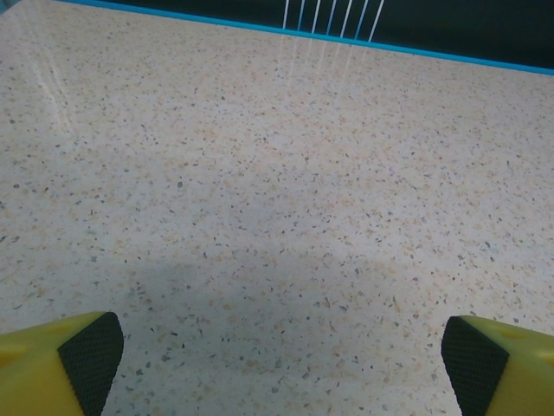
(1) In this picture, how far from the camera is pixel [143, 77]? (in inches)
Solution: 11.8
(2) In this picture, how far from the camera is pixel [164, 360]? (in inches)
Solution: 6.2
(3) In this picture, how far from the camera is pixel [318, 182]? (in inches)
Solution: 9.6
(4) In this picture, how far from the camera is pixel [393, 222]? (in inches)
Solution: 9.0
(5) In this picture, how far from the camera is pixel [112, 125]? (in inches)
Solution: 10.1
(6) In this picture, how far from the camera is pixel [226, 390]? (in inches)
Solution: 6.0
